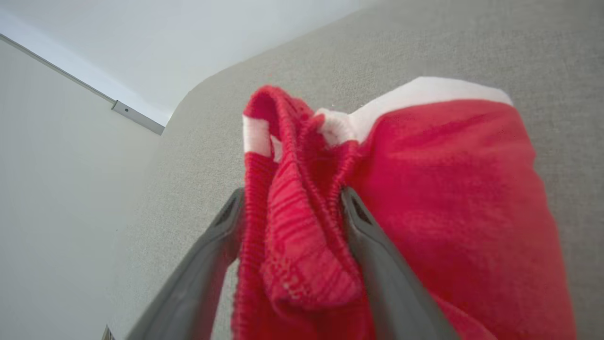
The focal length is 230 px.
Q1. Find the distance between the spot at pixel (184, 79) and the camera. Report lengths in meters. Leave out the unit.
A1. 0.59

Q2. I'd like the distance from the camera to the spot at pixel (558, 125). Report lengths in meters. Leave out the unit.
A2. 0.12

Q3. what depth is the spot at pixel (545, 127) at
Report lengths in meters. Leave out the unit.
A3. 0.12

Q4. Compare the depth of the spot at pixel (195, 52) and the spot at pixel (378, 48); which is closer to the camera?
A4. spot at pixel (378, 48)

